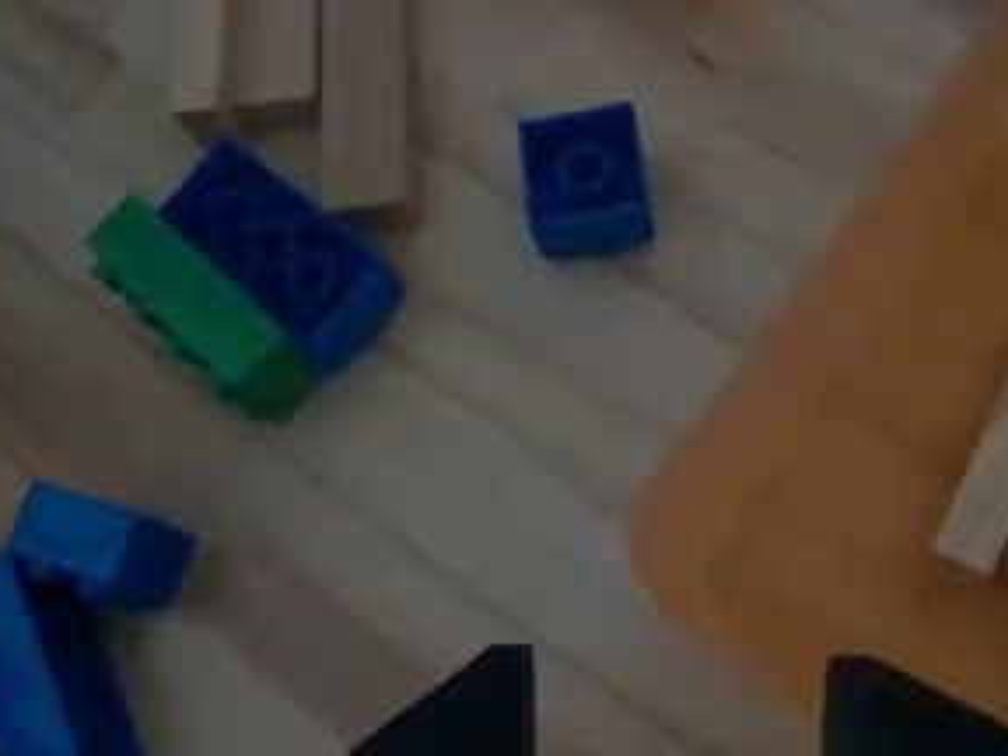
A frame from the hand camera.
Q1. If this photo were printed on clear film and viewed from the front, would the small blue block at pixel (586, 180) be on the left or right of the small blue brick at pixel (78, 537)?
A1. right

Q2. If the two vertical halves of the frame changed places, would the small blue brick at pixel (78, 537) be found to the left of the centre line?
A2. no

